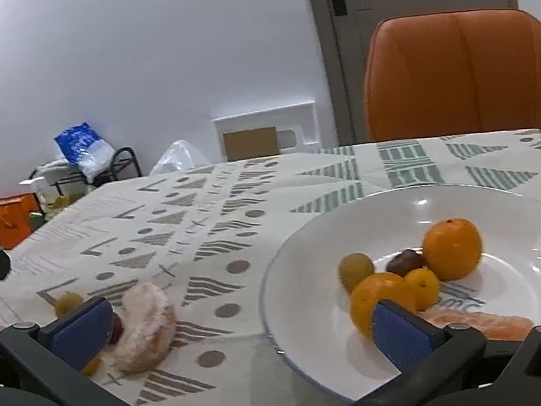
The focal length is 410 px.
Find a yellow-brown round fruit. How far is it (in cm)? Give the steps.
Location: (356, 265)
Endpoints: (340, 281), (367, 256)
Span in the image = √((367 − 340)² + (281 − 256)²) = 37 px
Actual span ≈ 2.3 cm
Distance = focal length × actual span / span in the image = 410 × 2.3 / 37 = 25.5 cm
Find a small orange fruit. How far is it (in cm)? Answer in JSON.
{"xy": [452, 243], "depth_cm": 22.8}
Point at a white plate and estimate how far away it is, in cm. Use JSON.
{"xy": [540, 270], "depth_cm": 20.1}
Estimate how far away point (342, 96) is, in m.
1.638
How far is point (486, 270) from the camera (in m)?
0.231
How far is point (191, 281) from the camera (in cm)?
32.0
